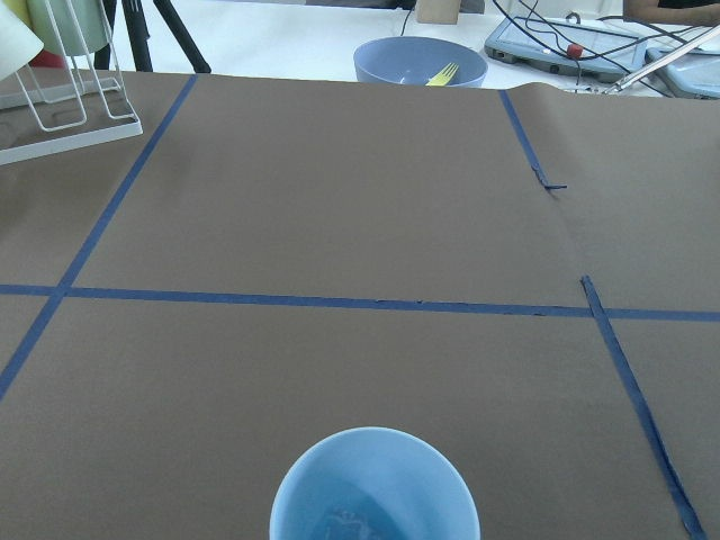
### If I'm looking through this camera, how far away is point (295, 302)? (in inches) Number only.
15.3

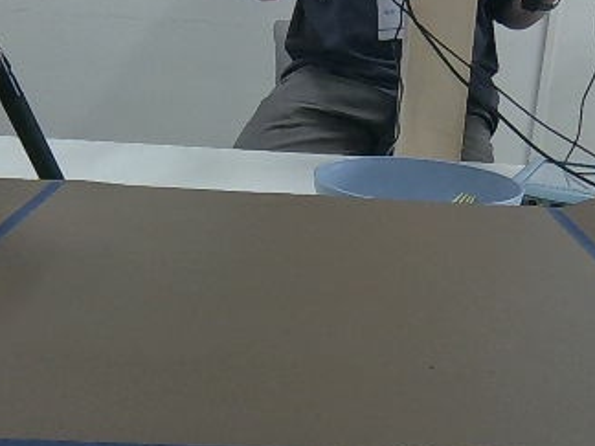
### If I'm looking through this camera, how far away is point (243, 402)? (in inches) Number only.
14.0

